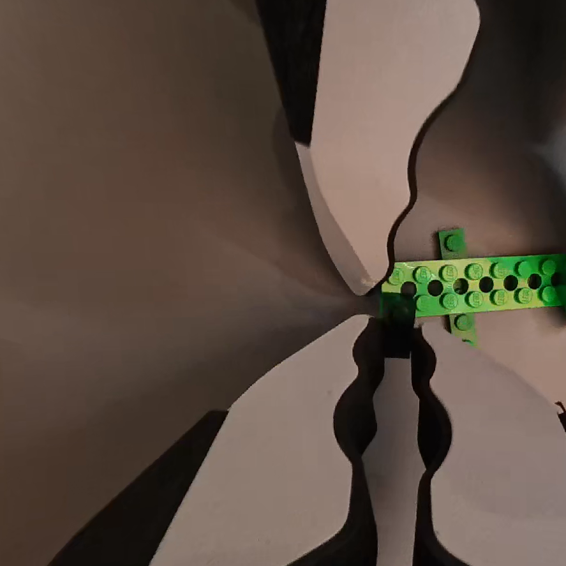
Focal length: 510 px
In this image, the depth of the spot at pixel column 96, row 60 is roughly 0.164 metres.
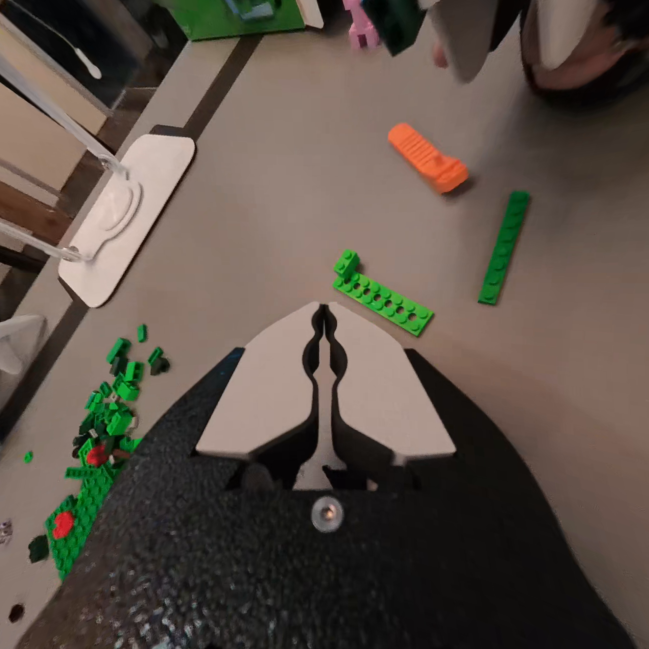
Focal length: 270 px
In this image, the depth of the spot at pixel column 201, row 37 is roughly 0.389 metres.
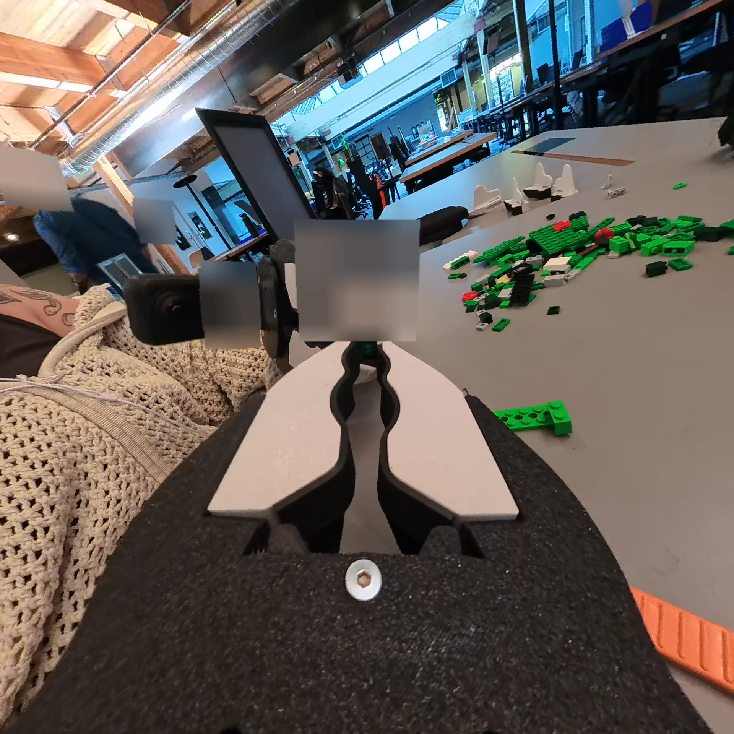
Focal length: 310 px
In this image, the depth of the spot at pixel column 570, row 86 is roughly 3.416 metres.
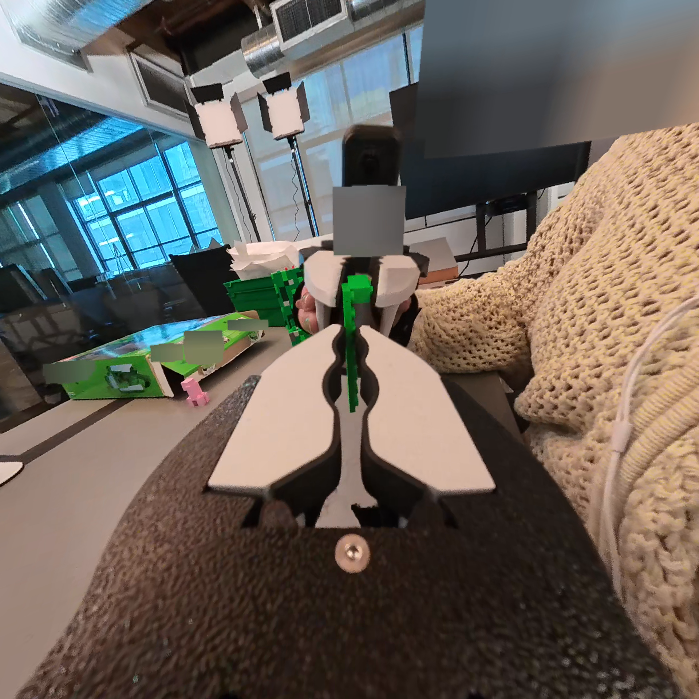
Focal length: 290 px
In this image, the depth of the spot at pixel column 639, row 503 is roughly 0.096 metres.
